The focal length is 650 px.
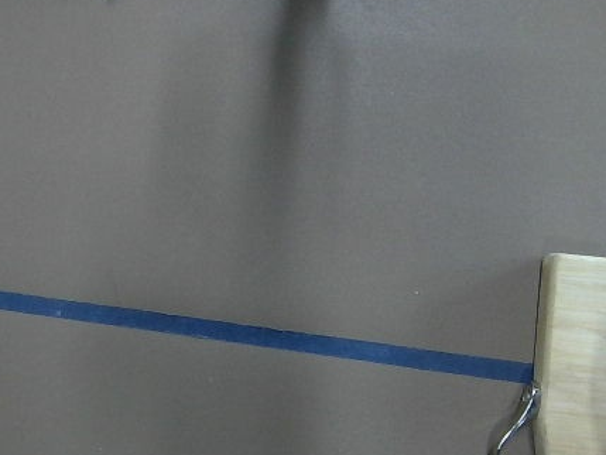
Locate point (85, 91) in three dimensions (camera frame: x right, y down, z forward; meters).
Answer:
(-0.118, -0.074, 0.346)

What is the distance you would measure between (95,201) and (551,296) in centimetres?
23.4

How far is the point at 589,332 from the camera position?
31.7 centimetres

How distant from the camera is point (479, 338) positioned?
13.11 inches

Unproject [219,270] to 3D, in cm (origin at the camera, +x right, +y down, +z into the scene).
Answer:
(-4.3, 2.2, 33.8)

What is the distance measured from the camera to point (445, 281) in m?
0.34

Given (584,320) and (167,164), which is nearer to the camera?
(584,320)

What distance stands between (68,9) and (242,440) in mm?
249

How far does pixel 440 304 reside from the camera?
13.17 inches

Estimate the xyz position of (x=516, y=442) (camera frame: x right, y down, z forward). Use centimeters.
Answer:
(10.3, 10.5, 32.9)

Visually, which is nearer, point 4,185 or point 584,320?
point 584,320

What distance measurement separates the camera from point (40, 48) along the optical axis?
34.8cm

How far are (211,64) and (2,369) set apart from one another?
198 mm

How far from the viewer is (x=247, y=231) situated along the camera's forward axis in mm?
339

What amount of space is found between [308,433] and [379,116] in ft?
0.54

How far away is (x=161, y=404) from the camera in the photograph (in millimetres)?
335

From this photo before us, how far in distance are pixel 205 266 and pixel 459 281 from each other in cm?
12.9

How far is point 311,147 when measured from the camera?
341 millimetres

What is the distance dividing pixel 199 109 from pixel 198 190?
0.04 m

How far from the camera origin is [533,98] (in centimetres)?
34.0
